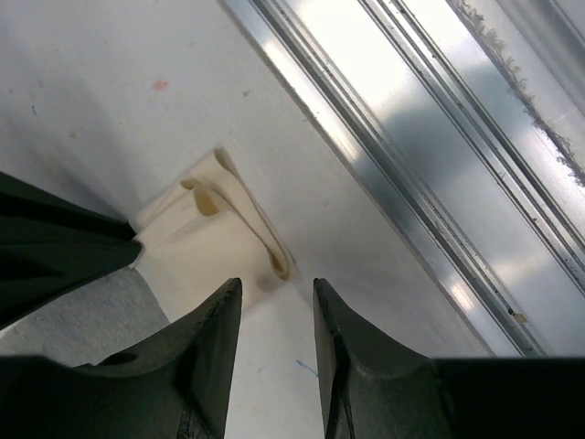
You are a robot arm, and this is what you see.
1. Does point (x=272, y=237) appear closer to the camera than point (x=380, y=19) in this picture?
No
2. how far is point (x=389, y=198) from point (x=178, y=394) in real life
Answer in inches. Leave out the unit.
4.3
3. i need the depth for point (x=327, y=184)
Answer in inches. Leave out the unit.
6.0
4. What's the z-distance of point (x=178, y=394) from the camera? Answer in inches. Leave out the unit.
2.1
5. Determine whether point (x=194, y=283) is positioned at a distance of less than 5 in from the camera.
No
